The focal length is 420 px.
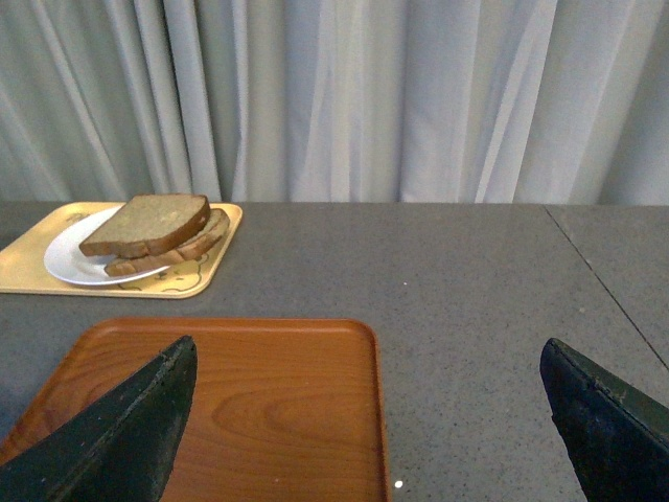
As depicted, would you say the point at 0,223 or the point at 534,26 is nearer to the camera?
the point at 534,26

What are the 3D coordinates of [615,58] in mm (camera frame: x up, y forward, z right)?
(256, 533, 363)

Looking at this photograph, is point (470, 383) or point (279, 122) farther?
point (279, 122)

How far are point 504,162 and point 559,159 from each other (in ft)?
0.267

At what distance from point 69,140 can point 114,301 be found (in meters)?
0.351

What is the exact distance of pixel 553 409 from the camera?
9.5 cm

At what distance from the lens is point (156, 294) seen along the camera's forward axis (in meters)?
0.496

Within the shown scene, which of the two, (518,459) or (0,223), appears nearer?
(518,459)

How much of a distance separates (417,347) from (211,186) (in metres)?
0.447

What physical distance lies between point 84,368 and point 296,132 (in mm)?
414

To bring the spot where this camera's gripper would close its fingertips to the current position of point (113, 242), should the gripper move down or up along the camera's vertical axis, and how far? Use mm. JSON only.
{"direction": "up", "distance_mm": 38}

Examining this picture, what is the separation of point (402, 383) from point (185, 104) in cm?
49.7

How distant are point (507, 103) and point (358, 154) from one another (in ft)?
0.728

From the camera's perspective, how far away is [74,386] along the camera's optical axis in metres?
0.387

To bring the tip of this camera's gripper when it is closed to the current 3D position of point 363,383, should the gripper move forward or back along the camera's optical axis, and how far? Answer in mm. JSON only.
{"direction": "forward", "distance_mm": 284}

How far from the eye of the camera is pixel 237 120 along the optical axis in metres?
0.630

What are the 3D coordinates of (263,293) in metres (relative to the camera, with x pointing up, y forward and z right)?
(-0.045, 0.503, -0.085)

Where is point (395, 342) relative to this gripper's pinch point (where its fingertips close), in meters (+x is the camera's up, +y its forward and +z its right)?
(-0.067, 0.329, 0.055)

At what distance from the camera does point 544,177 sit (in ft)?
2.099

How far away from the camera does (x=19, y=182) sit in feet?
2.357

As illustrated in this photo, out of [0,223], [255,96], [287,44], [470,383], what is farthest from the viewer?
[0,223]

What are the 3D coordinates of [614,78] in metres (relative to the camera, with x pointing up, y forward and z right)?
(0.243, 0.566, 0.383)

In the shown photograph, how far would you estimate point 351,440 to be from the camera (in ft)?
1.104

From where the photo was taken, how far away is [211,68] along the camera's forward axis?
1.940 feet

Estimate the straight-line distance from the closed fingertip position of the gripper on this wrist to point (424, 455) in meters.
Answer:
0.272

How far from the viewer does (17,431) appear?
1.125ft

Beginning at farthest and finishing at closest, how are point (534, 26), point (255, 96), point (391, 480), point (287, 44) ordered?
point (255, 96) > point (287, 44) > point (534, 26) > point (391, 480)
